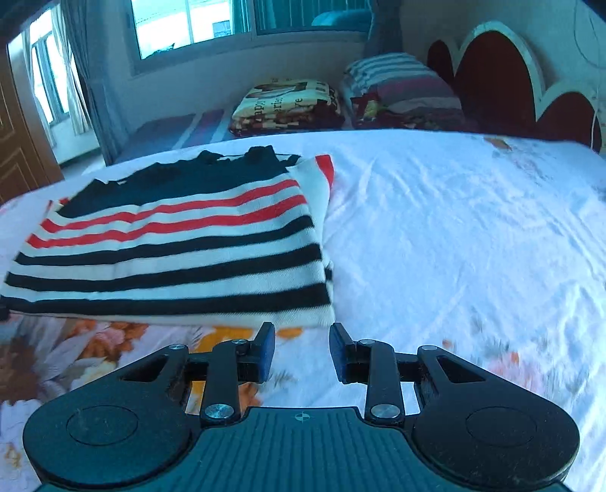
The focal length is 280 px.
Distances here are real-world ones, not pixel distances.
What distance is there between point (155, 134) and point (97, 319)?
1503mm

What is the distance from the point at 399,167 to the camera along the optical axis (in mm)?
374

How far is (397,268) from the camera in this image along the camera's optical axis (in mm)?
248

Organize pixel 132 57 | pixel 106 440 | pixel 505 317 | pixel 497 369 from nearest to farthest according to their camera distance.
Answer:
pixel 106 440, pixel 497 369, pixel 505 317, pixel 132 57

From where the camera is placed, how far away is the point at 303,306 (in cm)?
21.5

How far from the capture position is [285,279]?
22.6 cm

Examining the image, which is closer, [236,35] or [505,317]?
[505,317]

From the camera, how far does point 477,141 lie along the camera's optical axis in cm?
44.9

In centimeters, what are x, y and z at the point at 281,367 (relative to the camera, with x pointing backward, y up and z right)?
(-18.9, -7.4, -1.6)

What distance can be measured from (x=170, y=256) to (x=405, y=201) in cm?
26.6

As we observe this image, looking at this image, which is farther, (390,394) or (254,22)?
(254,22)

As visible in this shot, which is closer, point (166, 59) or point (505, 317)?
point (505, 317)

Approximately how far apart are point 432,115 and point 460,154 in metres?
0.865

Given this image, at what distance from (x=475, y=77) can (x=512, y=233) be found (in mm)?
1332

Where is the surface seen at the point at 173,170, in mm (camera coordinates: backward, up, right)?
(-389, 143, -204)

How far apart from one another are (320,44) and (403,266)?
1.745 m

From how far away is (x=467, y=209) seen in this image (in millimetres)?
302

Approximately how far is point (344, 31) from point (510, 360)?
75.27 inches

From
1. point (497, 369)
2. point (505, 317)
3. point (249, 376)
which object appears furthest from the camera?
point (505, 317)

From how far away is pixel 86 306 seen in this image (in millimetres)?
221

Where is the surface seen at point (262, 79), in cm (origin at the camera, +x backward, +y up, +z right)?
(-147.5, 113.3, -26.2)

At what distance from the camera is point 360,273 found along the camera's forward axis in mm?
247

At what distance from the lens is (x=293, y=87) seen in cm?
122.5
